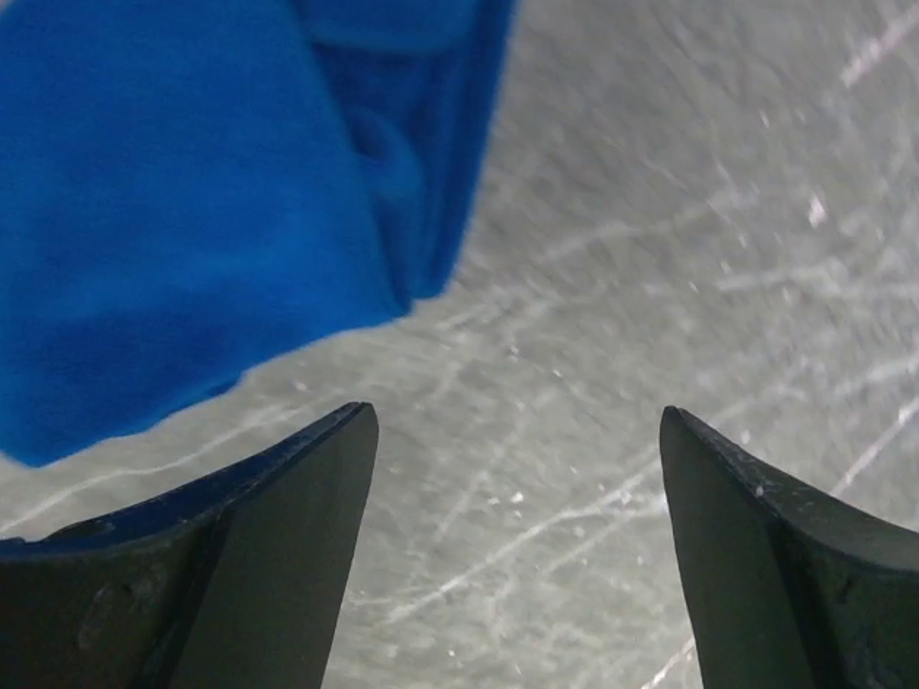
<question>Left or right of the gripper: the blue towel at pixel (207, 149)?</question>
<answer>left</answer>
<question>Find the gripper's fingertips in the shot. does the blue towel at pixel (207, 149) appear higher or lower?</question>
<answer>higher</answer>
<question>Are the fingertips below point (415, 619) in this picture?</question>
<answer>no</answer>
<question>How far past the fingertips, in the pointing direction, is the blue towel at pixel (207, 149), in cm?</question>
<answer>11.4 centimetres</answer>
